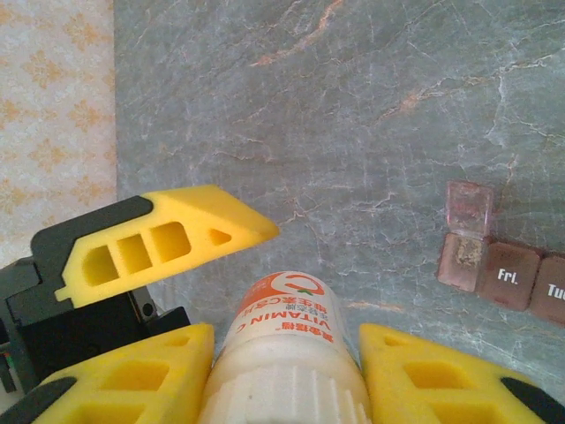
### What's the 3D distance point (350, 142) to point (43, 145)?
Somewhere around 567 mm.

### What's the 3D distance point (182, 264) to point (297, 385)?
Somewhere around 51 mm.

### What's the 3D distance point (365, 170) to point (538, 120)?
Somewhere around 124 mm.

### Is point (350, 142) nearer to the camera than point (297, 385), or the other way round?
Point (297, 385), by the look of it.

